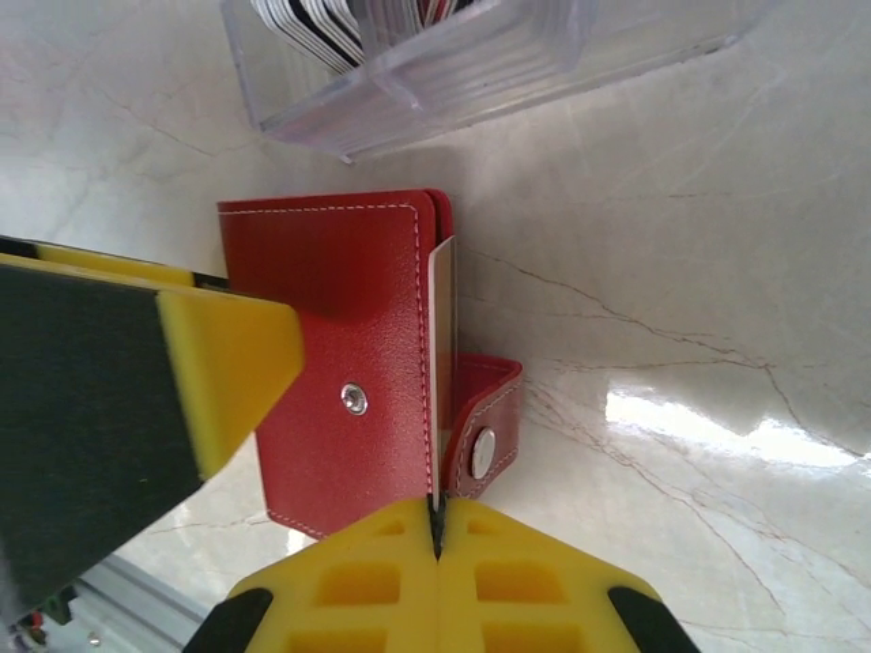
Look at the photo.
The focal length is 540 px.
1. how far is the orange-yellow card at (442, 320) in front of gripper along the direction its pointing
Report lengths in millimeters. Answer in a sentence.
The forward distance from the fingertips along the tool axis to the orange-yellow card at (442, 320) is 38 mm.
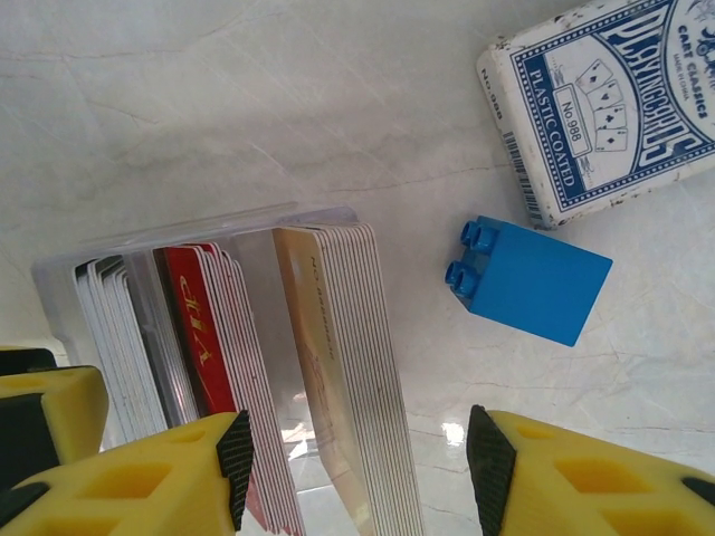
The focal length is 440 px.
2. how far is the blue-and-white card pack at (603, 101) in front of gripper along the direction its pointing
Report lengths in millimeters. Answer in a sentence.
The forward distance from the fingertips along the tool axis to the blue-and-white card pack at (603, 101) is 85 mm.
